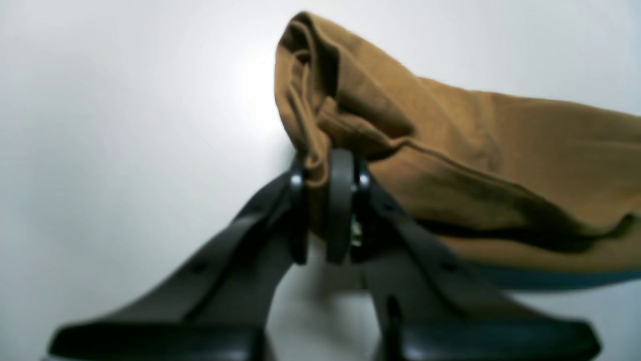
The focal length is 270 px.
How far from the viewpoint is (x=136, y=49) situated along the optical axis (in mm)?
181

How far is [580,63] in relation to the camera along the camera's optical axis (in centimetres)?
19.5

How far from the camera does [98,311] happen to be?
0.16 m

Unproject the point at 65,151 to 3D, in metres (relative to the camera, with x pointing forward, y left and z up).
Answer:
(0.170, 0.165, 0.020)

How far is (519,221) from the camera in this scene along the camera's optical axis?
159mm

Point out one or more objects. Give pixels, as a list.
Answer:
- T-shirt [476, 166]

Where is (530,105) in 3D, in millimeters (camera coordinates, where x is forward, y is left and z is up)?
(172, -130, 50)

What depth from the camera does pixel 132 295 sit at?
16.0cm

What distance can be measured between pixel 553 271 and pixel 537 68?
140 mm

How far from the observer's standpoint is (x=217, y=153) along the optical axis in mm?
173

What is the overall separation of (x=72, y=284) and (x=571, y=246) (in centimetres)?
30.1

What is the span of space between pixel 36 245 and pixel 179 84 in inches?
5.16

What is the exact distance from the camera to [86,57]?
17.9 centimetres

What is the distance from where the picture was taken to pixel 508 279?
6.50 inches

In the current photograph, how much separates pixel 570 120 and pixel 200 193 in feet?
0.78
